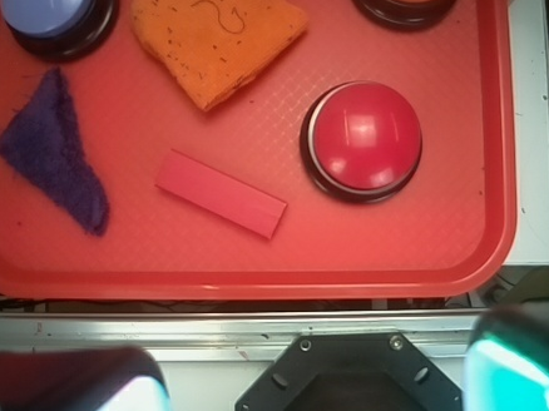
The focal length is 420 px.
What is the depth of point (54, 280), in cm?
27.1
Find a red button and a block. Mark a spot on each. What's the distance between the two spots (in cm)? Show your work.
Red button: pixel (362, 140), depth: about 25.9 cm
Block: pixel (221, 192), depth: about 27.2 cm
Gap in the image plane: about 9.7 cm
Depth gap = 27.2 - 25.9 = 1.3 cm
Straight-line distance = sqrt(gap in the image plane^2 + depth gap^2) = sqrt(9.7^2 + 1.3^2) = 9.8 cm
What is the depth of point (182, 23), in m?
0.258
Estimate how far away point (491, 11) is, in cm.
28.1
